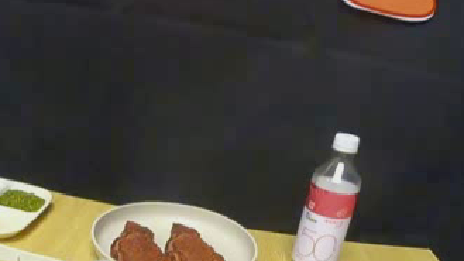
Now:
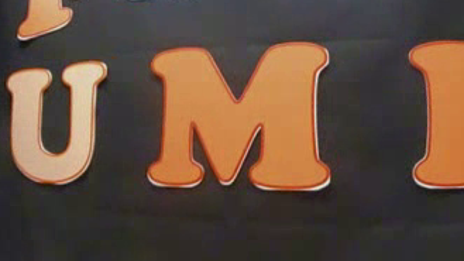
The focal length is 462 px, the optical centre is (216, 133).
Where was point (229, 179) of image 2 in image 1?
out of view
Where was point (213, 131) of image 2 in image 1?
out of view
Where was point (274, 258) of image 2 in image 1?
[150, 64]
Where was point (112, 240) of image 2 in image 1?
out of view
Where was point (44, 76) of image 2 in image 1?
out of view
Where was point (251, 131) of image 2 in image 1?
out of view
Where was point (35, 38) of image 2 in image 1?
out of view
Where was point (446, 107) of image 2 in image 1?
out of view
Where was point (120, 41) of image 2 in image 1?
out of view
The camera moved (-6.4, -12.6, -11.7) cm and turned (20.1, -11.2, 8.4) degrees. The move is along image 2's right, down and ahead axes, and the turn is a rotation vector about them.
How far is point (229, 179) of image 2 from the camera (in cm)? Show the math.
In image 1: out of view, so can't triangulate
Depth ≈ 82.8 cm
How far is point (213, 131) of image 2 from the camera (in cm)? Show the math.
In image 1: out of view, so can't triangulate
Depth ≈ 84.9 cm
